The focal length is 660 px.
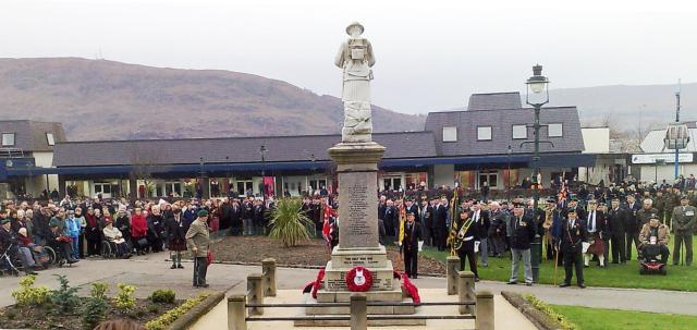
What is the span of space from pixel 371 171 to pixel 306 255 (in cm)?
939

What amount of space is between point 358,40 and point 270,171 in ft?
132

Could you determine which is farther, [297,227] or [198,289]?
[297,227]

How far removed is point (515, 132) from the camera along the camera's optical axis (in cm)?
5516

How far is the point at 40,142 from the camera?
213 ft

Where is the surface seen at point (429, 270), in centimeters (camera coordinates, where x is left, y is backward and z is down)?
(-229, -1850, 298)

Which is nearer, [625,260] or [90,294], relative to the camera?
[90,294]

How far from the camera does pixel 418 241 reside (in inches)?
707

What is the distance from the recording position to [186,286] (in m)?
16.2

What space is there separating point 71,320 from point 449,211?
13881mm

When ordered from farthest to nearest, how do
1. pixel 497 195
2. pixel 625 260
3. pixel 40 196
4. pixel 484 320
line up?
pixel 40 196, pixel 497 195, pixel 625 260, pixel 484 320

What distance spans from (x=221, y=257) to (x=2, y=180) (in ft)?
137

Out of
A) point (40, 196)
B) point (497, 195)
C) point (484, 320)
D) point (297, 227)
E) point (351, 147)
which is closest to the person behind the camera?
point (484, 320)

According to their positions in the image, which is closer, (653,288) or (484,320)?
(484,320)

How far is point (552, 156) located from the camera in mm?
50594

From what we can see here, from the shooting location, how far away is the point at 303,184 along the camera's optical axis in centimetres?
5391

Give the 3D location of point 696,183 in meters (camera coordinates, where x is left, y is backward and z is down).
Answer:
(-25.03, -47.16, 1.33)

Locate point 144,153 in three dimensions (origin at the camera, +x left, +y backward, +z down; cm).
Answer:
(1669, -5359, -98)

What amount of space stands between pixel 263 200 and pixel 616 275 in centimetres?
1765

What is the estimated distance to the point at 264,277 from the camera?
1434cm

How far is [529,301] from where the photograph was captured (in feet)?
43.4

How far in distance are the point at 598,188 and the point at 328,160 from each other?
20.4 m

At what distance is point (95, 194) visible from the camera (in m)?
55.5
